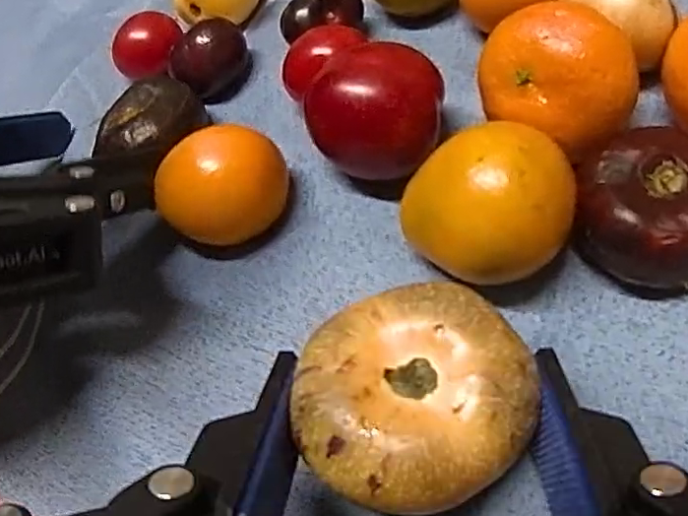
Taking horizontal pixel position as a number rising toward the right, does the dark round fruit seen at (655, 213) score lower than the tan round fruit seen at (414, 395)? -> no
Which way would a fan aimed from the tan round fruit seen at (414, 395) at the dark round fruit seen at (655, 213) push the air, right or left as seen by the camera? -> right
